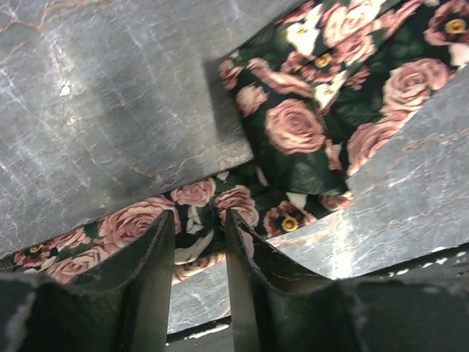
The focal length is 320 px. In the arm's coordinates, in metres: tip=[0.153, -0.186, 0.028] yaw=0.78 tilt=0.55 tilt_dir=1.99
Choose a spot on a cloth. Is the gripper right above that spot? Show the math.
Cloth: pixel (333, 77)
Where the gripper would land: (193, 205)
Offset right in the picture ≈ 0.070 m
Offset up in the picture ≈ 0.060 m
Picture right, in the arm's axes = (cos(yaw), sin(yaw)) = (cos(0.78), sin(0.78)) = (0.711, 0.703)
Picture up, in the arm's axes = (-sin(yaw), cos(yaw)) = (-0.703, 0.711)
Move = offset right × picture right + offset up × picture up = 0.070 × (0.711, 0.703) + 0.060 × (-0.703, 0.711) = (0.008, 0.092) m
Target = tip + move = (0.153, -0.186) + (0.008, 0.092) = (0.161, -0.094) m
Distance to move = √(0.008² + 0.092²) = 0.092 m
Lined up (within 0.02 m)? 0.092 ≥ 0.02, so no
